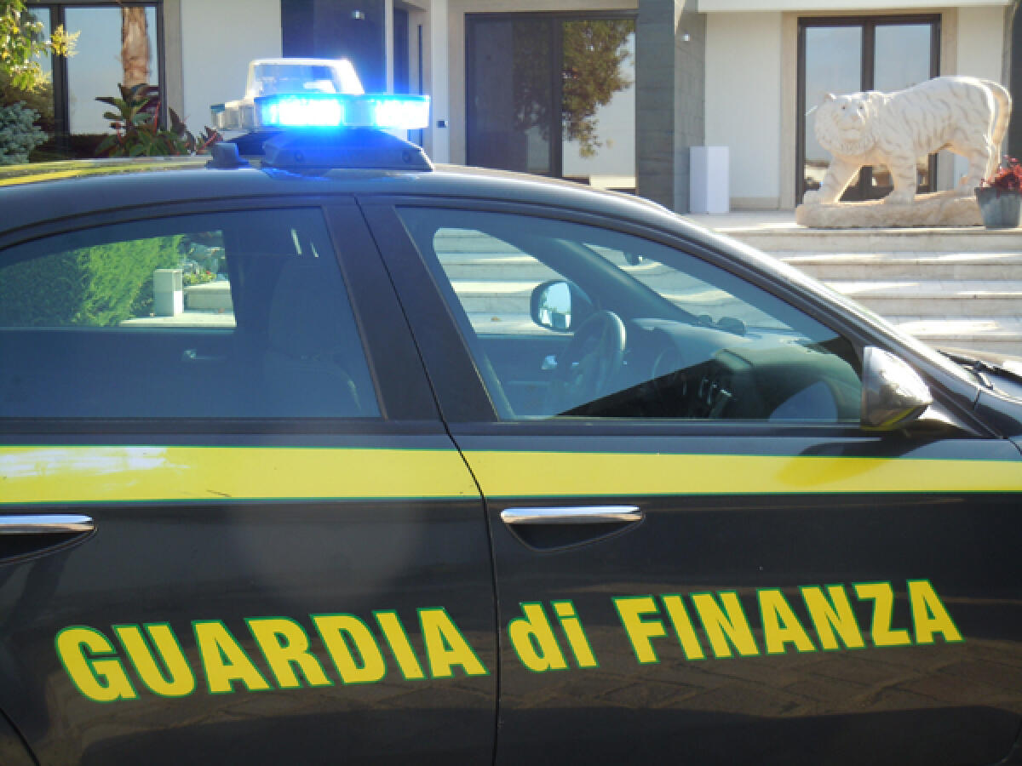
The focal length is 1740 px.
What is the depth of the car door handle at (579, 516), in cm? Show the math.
Opposite edges: (499, 516), (642, 513)
Physical size ≈ 24.6 cm
Size in pixels = √((642 − 499)² + (516 − 513)²) = 143 px
Distance from the camera = focal length × physical size ÷ size in pixels = 1740 × 24.6 ÷ 143 = 299.3 cm
